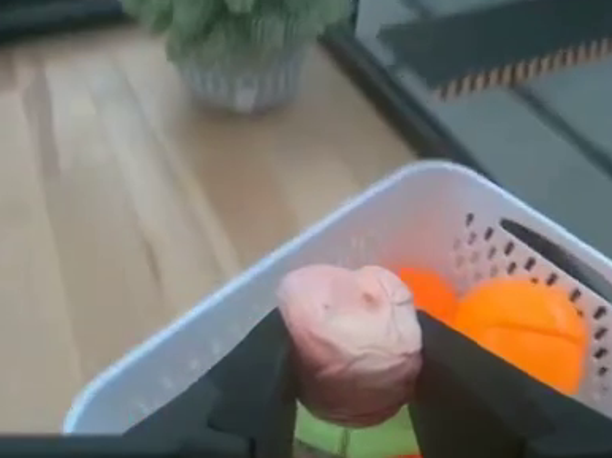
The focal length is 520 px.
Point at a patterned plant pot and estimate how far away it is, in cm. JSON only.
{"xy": [244, 87], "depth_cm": 34.9}
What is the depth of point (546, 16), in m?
2.223
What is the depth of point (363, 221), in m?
0.225
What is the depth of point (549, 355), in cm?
19.3
